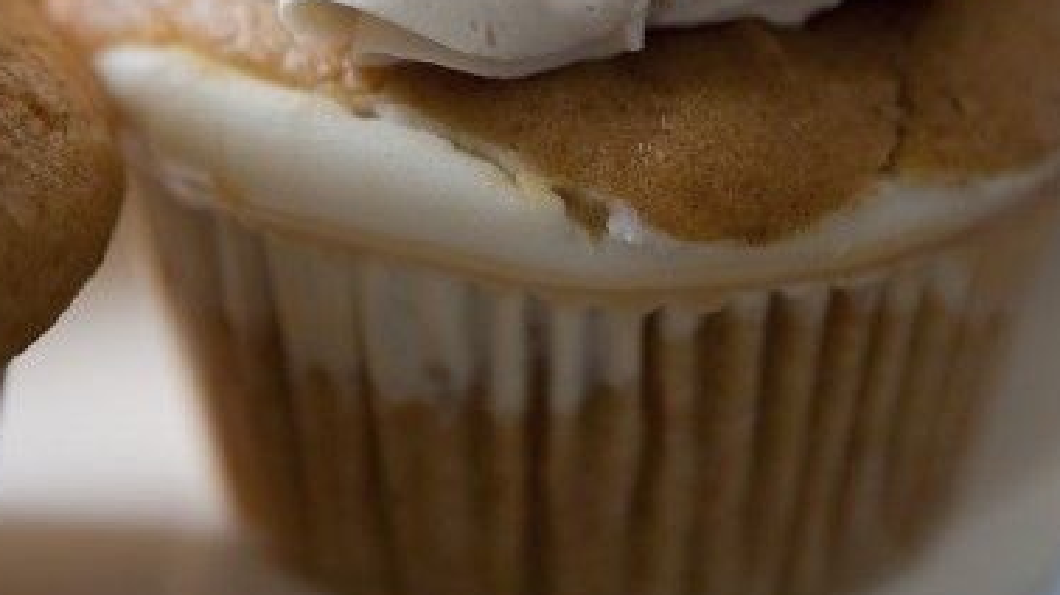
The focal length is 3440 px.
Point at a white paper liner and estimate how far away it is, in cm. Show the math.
Location: (587, 422)
Endpoints: (208, 405), (966, 439)
Span in the image = sqrt((966 - 208)**2 + (439 - 405)**2) = 759 px
True span ~ 5.5 cm
Depth = focal length * true span / span in the image = 3440 * 5.5 / 759 = 24.9 cm
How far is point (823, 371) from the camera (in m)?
0.248
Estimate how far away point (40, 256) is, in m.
0.216
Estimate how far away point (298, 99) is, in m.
0.233
